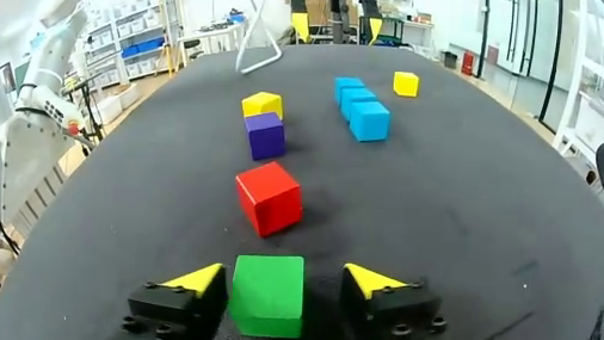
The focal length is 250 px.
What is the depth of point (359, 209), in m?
0.17
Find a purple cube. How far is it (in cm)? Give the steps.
Location: (265, 129)
Edges: (248, 139), (283, 132)
Span in pixels = sqrt((283 - 248)^2 + (139 - 132)^2) = 36 px
Actual span: about 3.0 cm
Distance = focal length * actual span / span in pixels = 250 * 3.0 / 36 = 20.8 cm
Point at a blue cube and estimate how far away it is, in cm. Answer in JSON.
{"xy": [371, 117], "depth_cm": 22.3}
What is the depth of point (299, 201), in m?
0.15
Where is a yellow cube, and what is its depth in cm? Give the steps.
Location: (259, 103)
Edges: (242, 103), (280, 106)
Span in pixels = sqrt((280 - 242)^2 + (106 - 103)^2) = 38 px
Actual span: about 4.1 cm
Distance = focal length * actual span / span in pixels = 250 * 4.1 / 38 = 27.0 cm
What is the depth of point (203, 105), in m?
0.33
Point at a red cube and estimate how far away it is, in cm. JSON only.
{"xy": [267, 191], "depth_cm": 14.2}
